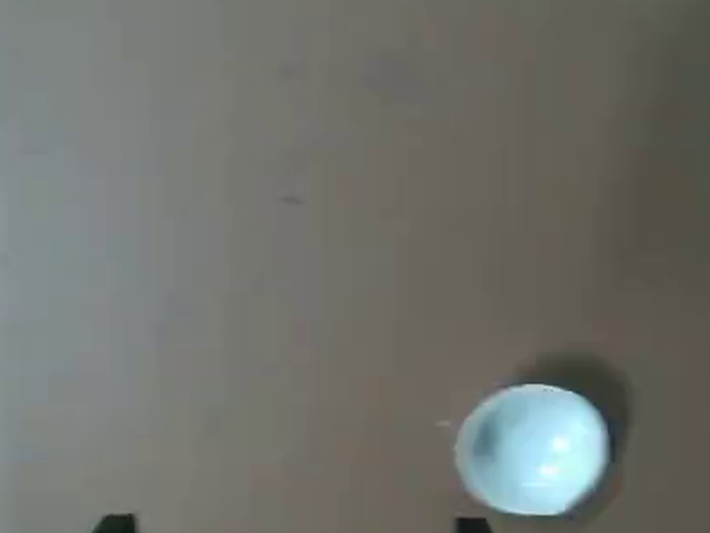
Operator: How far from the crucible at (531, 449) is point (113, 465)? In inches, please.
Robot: 8.0
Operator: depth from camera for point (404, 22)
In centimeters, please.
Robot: 29.3
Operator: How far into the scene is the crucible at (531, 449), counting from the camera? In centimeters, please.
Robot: 32.6
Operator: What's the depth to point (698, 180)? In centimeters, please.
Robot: 30.6
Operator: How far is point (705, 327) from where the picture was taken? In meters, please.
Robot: 0.320
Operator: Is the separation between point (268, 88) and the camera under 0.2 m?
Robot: nope
